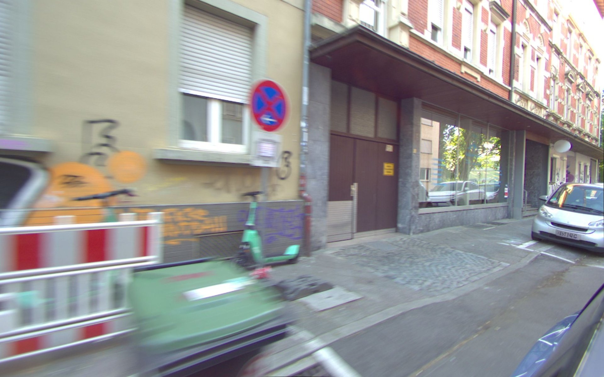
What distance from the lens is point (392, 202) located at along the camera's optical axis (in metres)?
7.96

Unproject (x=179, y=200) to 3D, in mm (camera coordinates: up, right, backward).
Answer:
(-213, -1647, -4335)

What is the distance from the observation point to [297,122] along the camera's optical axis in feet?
18.3

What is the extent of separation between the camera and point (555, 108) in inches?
621

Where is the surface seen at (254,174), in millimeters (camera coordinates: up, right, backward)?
(158, -698, -5052)

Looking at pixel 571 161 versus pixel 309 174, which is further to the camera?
pixel 571 161

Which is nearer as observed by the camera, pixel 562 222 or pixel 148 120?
pixel 148 120

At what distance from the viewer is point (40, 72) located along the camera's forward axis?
337 cm

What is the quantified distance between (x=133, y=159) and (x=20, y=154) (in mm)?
1071

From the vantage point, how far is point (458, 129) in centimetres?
1028

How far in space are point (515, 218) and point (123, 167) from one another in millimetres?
13157

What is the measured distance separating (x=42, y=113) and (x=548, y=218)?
10033mm

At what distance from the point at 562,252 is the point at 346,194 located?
193 inches

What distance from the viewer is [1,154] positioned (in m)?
3.19

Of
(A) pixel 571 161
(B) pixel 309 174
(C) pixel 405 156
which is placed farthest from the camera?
(A) pixel 571 161

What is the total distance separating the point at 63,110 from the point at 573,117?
78.4 ft

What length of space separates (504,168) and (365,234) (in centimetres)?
875

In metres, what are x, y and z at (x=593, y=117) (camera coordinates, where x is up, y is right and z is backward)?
(4.52, 20.62, -21.82)

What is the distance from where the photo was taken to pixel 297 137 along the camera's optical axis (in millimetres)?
5581

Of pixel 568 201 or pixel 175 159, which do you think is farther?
pixel 568 201

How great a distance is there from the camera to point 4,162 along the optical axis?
322 centimetres

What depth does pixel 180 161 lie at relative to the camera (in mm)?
4297

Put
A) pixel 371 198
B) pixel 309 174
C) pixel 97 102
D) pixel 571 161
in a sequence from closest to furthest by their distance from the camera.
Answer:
pixel 97 102 < pixel 309 174 < pixel 371 198 < pixel 571 161
